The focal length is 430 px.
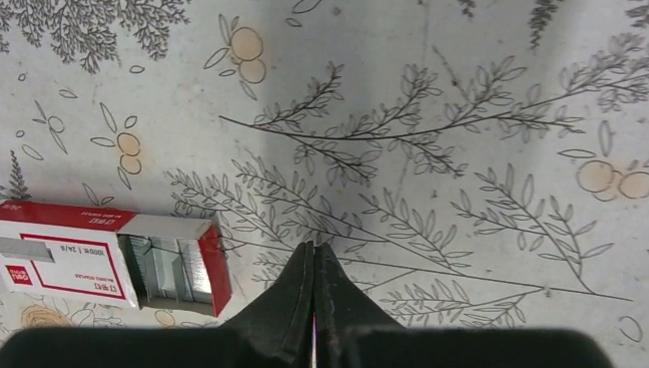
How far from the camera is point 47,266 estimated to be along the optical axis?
6.81 inches

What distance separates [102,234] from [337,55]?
10.7 cm

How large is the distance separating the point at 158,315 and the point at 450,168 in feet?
0.469

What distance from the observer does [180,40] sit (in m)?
0.134

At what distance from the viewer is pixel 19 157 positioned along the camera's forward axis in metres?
0.173

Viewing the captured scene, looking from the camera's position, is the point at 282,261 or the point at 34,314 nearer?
the point at 282,261

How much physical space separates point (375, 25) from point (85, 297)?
0.156 meters

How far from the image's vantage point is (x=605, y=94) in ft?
0.362

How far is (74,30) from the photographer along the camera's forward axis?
0.467 feet

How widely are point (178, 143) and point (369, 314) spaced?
97 millimetres

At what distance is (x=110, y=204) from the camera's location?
17.1cm

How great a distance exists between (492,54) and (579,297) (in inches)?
3.18

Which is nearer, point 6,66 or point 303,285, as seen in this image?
point 303,285

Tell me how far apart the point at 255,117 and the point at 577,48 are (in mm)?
90

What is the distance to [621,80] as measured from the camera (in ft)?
0.355

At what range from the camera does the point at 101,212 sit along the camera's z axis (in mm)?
169

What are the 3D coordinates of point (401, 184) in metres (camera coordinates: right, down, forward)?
(0.024, 0.000, 0.135)

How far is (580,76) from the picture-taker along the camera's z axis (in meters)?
0.110

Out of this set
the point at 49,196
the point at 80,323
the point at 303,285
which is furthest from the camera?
the point at 80,323

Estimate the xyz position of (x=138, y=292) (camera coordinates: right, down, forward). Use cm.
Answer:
(-7.3, 4.2, 16.7)

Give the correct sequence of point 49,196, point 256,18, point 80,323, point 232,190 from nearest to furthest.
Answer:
point 256,18 → point 232,190 → point 49,196 → point 80,323

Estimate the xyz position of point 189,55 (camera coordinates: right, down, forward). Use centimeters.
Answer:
(-4.2, -4.0, 13.5)

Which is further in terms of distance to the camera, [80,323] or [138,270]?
[80,323]
